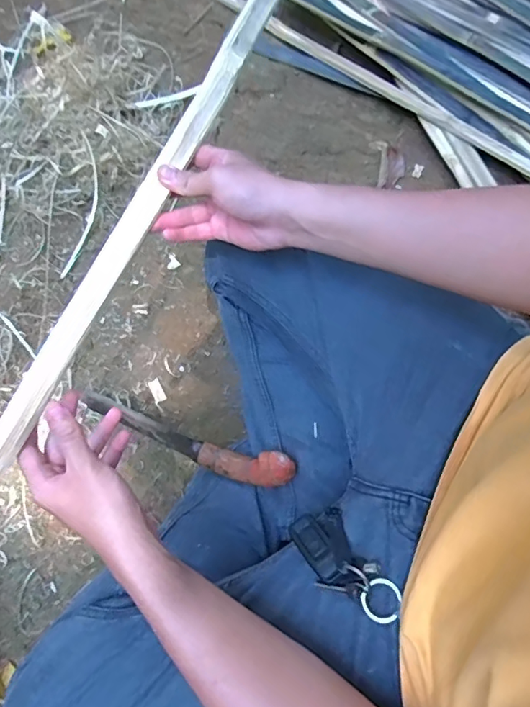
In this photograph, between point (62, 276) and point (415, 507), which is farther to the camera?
point (62, 276)

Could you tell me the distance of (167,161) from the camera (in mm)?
479

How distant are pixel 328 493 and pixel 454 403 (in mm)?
180

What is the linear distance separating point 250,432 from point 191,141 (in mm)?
343

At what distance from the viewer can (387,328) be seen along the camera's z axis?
19.93 inches

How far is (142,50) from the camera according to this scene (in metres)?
0.990

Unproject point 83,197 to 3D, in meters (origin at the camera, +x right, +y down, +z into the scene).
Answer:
(-0.304, -0.260, 0.855)

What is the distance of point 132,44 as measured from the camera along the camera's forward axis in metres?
0.993

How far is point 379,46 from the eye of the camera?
88.2 cm

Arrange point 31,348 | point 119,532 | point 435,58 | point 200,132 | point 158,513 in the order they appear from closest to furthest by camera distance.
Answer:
1. point 119,532
2. point 200,132
3. point 158,513
4. point 31,348
5. point 435,58

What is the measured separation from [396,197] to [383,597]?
0.322 metres

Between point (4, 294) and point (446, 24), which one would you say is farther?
point (446, 24)

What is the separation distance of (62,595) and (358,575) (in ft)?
1.441

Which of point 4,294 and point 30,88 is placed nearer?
point 4,294

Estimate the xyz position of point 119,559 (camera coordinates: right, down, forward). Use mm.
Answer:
(-111, 158, 391)

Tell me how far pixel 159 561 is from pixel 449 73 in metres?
0.859

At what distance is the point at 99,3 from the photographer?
3.426 ft

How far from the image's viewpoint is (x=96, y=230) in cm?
84.6

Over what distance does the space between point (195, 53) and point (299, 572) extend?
97.0 cm

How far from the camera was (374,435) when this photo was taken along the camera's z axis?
1.608 ft

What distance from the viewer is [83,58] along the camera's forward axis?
2.992 feet

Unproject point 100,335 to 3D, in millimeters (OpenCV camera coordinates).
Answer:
(-253, -27, 788)

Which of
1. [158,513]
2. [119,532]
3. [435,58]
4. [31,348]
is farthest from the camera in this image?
[435,58]
